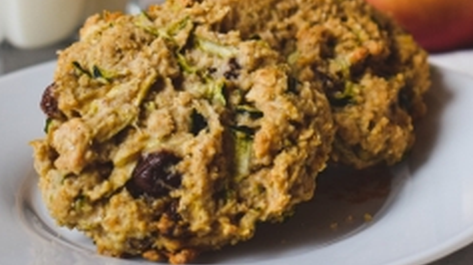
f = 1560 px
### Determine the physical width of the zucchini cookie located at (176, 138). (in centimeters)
7.7cm.

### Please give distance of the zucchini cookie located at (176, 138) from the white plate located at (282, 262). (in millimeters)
42mm.

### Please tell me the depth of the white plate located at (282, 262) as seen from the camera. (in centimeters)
39.2cm.

